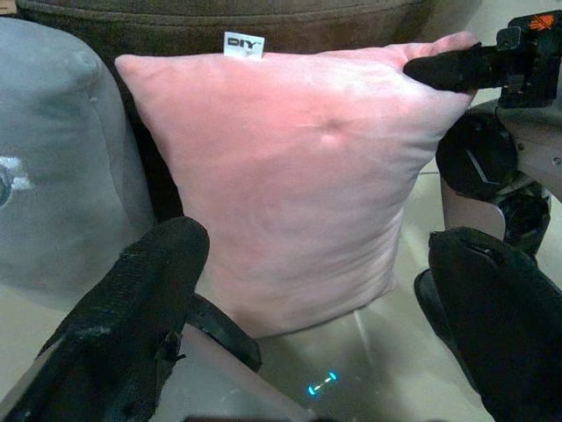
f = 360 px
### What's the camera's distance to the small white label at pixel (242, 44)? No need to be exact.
28 centimeters.

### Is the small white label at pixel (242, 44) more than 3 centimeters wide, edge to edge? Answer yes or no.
No.

